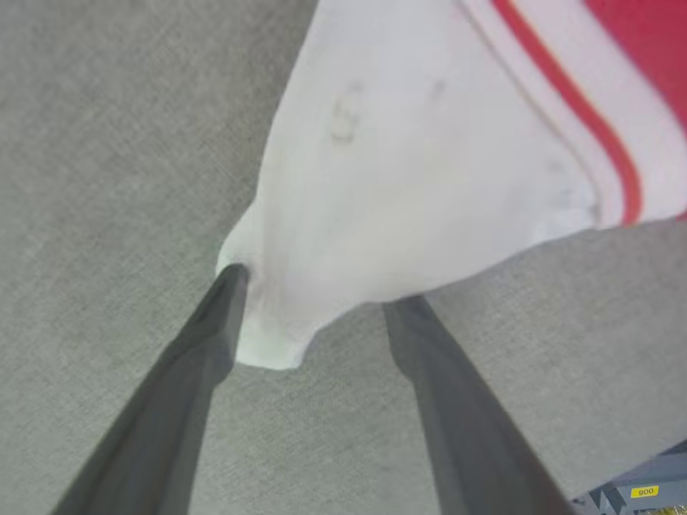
Between the surface at [86, 347] and the surface at [123, 350], how far is it?
The vector from the surface at [123, 350] to the surface at [86, 347] has a length of 1.5 centimeters.

Between the surface at [237, 423] and the surface at [287, 468], how far is it?
The vector from the surface at [287, 468] to the surface at [237, 423] has a length of 3.1 centimeters.

Between the surface at [170, 44] and the surface at [51, 453], how far is it?
The vector from the surface at [51, 453] to the surface at [170, 44] has a length of 18.2 centimeters.

the surface at [51, 453] vs the surface at [123, 350], which is further away
Of the pair the surface at [51, 453] and the surface at [123, 350], the one farther out is the surface at [51, 453].

Report the depth value at the surface at [170, 44].
The photo places the surface at [170, 44] at a depth of 9.5 centimeters.

I need to know: is the surface at [86, 347] over 20 centimeters from the camera? True or false?
False.

Find the distance between the surface at [237, 423] and the camera.
Seen from the camera, the surface at [237, 423] lies at a depth of 14.0 centimeters.

depth from camera for the surface at [50, 162]
The surface at [50, 162] appears at a camera distance of 10.7 centimeters.

